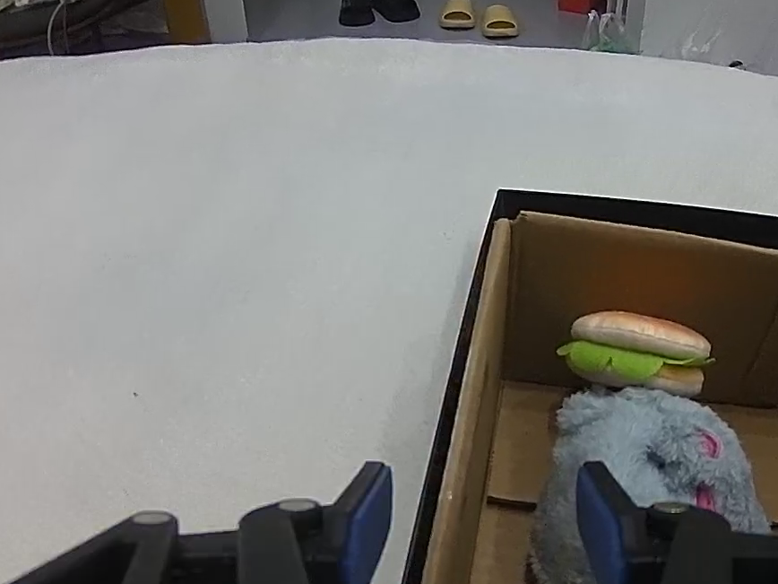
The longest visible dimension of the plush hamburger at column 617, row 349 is 5.4 cm.
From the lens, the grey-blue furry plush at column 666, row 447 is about 22.0 cm away.
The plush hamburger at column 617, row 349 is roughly 2.8 cm across.
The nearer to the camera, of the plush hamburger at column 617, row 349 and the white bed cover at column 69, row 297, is the plush hamburger.
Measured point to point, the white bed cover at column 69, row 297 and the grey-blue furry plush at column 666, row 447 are 38.1 cm apart.
